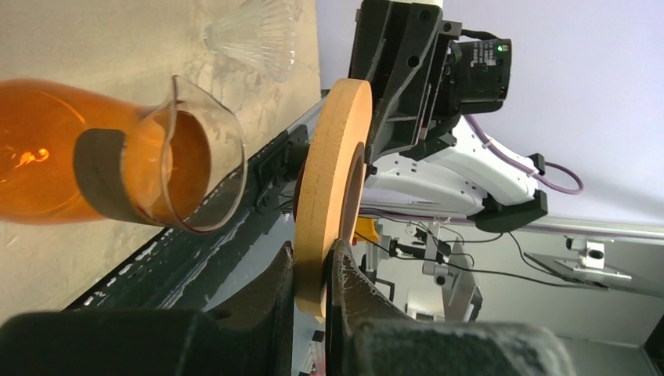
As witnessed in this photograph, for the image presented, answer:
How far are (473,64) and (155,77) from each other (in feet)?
0.943

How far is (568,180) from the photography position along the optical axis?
0.751 metres

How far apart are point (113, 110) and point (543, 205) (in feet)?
1.673

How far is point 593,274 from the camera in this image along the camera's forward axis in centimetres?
75.4

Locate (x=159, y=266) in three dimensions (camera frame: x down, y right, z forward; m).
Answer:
(0.072, -0.171, 0.320)

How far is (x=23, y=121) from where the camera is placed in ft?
0.667

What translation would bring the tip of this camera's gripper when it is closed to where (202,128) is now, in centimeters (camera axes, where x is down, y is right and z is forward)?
(-6.3, -7.4, 5.5)

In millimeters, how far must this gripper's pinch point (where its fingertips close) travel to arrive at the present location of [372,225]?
859

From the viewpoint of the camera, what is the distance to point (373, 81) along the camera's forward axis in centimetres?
23.0

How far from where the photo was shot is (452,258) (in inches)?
36.29

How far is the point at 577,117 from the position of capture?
27.00 inches

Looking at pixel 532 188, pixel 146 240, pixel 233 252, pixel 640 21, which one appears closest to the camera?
pixel 146 240

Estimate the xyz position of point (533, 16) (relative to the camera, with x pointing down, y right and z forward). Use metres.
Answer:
(-0.329, 0.369, 0.625)

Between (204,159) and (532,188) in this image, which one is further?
(532,188)

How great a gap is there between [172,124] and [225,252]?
0.983 ft

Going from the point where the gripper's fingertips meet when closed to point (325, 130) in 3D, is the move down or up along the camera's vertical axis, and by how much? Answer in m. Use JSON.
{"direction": "up", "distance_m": 0.048}

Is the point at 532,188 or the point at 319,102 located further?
the point at 319,102

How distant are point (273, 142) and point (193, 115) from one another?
34.2cm

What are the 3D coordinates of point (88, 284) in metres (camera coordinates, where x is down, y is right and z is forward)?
(0.072, -0.191, 0.256)

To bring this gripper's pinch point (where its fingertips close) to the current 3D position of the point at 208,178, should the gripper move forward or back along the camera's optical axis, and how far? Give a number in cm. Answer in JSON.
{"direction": "forward", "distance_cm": 6.8}

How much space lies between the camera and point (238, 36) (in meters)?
0.333

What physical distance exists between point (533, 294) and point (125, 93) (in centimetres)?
359.1

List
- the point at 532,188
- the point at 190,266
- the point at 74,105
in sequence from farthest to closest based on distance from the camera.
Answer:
the point at 532,188
the point at 190,266
the point at 74,105

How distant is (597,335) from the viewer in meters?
3.148

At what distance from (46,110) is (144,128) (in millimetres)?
114

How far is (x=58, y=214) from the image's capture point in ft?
0.732

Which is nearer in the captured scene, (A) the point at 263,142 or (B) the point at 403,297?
(A) the point at 263,142
